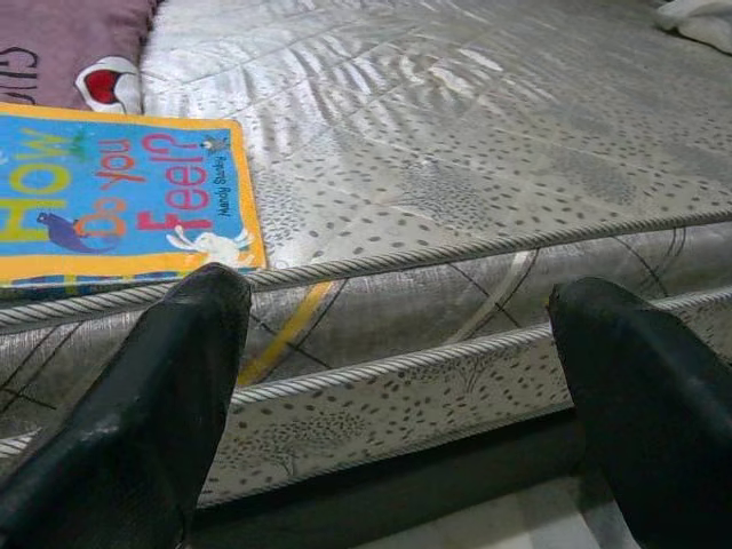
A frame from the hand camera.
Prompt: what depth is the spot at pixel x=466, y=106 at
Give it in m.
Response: 0.536

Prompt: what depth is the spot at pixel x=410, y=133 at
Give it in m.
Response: 0.470

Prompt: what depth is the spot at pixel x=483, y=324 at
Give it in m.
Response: 0.336

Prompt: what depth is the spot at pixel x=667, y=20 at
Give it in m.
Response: 0.970

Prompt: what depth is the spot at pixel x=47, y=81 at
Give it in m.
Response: 0.436

